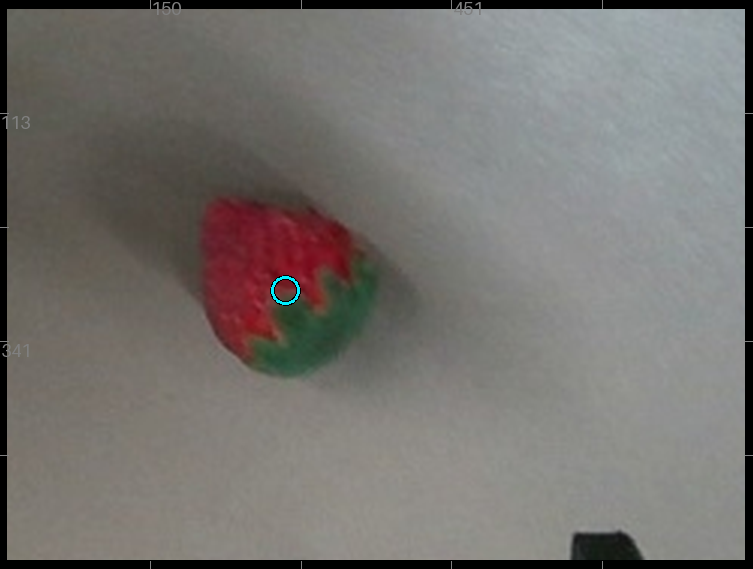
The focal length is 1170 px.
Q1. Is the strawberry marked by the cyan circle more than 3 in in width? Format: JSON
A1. {"answer": false}

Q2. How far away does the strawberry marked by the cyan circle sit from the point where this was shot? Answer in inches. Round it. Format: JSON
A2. {"answer_in": 8}

